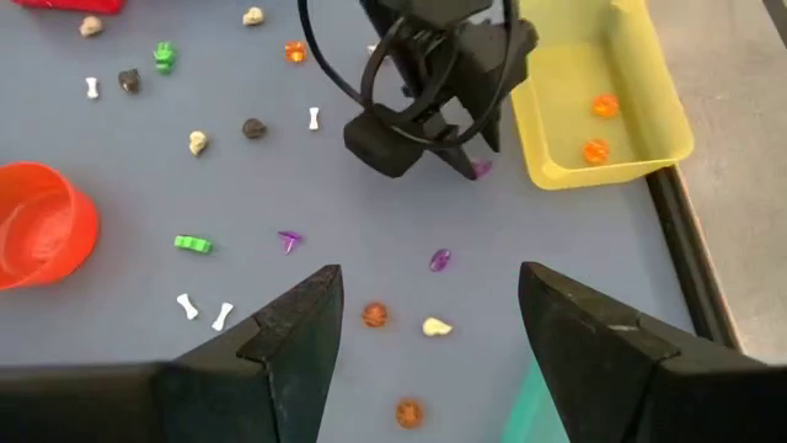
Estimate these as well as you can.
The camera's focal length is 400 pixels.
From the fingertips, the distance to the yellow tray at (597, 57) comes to 0.439 metres.
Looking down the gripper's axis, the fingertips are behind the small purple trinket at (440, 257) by 0.247 metres.
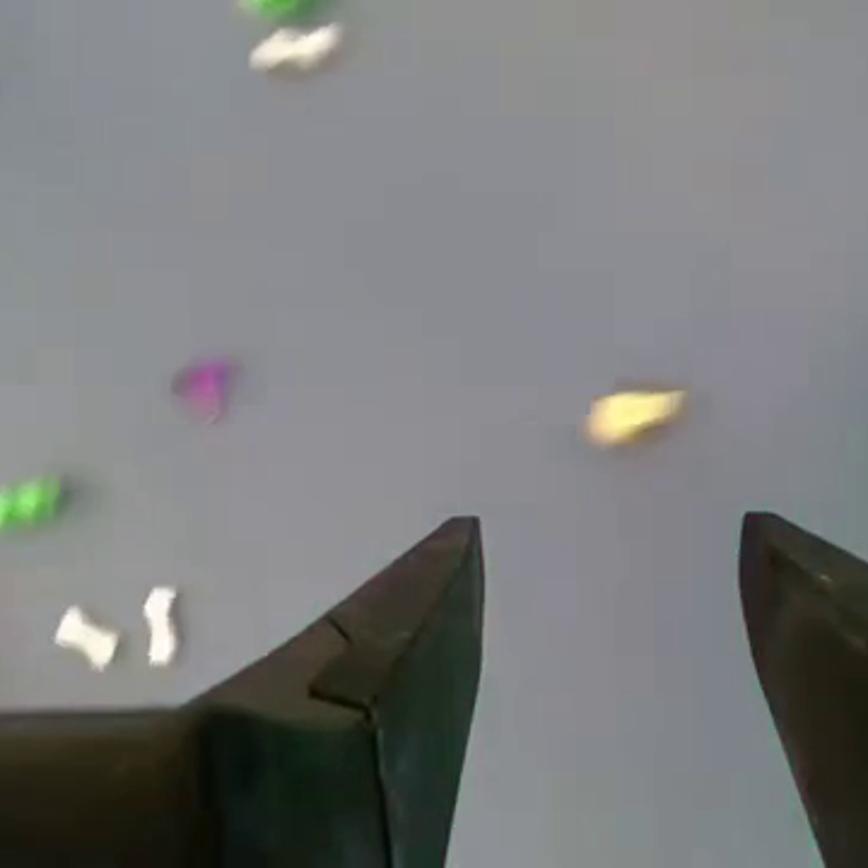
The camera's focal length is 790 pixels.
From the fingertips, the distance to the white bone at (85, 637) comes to 0.279 metres.
